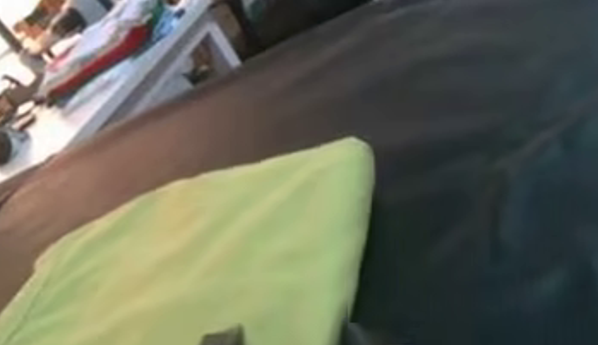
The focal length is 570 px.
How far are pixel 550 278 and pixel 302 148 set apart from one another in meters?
0.216

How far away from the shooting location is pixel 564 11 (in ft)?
1.144

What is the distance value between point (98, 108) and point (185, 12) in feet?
1.207

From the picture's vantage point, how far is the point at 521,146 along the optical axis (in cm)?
27.6

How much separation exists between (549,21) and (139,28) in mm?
866

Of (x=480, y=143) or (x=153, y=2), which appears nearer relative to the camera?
(x=480, y=143)

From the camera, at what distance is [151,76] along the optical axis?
40.71 inches

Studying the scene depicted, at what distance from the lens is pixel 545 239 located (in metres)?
0.223

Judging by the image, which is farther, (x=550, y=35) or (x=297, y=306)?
(x=550, y=35)

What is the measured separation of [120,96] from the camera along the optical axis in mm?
954

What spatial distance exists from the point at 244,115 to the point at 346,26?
0.421 ft

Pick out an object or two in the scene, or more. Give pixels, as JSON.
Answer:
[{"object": "shirt", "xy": [180, 278]}]

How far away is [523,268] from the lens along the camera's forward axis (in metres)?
0.219

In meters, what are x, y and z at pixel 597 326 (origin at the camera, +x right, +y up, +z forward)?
(0.096, -0.050, 0.185)

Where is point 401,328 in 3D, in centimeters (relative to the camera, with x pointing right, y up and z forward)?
(4.1, -6.3, 22.6)

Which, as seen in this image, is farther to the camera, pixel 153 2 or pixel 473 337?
pixel 153 2

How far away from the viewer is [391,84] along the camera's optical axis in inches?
15.66

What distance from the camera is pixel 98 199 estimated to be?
1.805 ft
